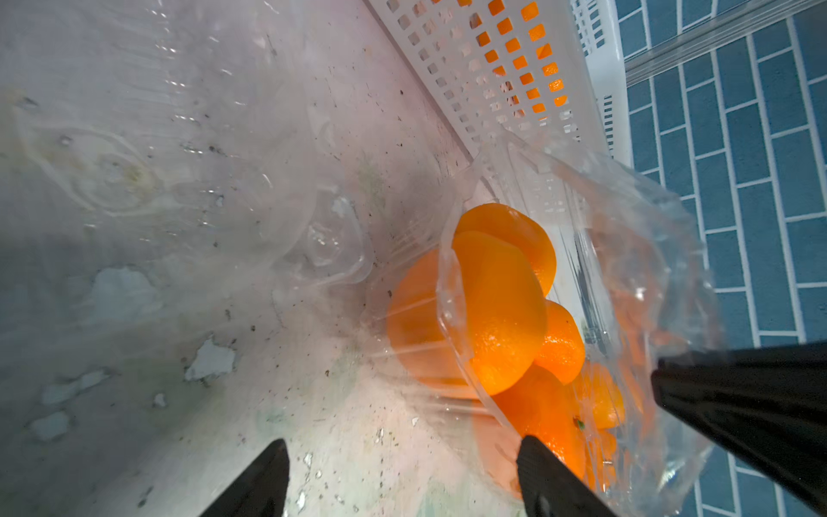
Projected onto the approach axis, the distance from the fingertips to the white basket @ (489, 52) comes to 6.4 inches.
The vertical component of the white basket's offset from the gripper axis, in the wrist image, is 4.9 inches up.
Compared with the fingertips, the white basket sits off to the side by 2.1 inches to the right.
